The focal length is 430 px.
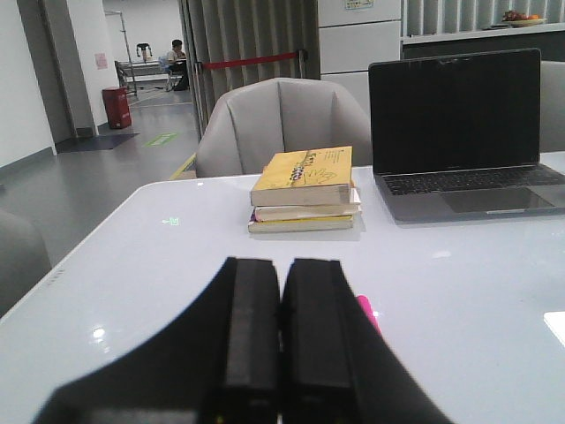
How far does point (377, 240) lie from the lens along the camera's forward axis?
22.90 inches

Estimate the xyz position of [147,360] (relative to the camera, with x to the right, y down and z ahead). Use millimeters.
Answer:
(-23, 28, 73)

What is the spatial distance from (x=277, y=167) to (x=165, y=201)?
23.3 cm

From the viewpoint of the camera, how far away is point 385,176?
80.8 centimetres

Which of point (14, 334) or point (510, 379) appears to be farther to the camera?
point (14, 334)

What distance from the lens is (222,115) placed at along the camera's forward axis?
1.148 meters

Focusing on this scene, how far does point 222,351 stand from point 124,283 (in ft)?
1.644

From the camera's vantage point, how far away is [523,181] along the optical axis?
715mm

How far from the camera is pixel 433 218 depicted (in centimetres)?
62.2

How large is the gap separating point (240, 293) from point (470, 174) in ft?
2.478

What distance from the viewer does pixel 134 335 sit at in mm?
437

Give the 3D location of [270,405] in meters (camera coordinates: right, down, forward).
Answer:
(-0.002, 0.035, 0.071)

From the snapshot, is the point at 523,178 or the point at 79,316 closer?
the point at 79,316

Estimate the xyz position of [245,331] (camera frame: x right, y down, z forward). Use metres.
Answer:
(-0.007, 0.028, 0.086)

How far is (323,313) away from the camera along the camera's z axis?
0.090 metres

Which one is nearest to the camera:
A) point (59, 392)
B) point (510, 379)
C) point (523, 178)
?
point (59, 392)

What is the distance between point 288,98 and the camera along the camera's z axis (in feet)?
3.909

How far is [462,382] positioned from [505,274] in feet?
0.592

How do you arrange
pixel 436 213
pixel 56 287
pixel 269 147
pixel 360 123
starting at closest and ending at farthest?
pixel 56 287, pixel 436 213, pixel 360 123, pixel 269 147

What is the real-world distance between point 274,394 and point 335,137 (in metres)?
1.103

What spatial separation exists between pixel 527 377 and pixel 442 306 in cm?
10.4

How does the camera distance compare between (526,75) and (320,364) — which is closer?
(320,364)

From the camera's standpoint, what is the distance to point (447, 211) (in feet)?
2.066
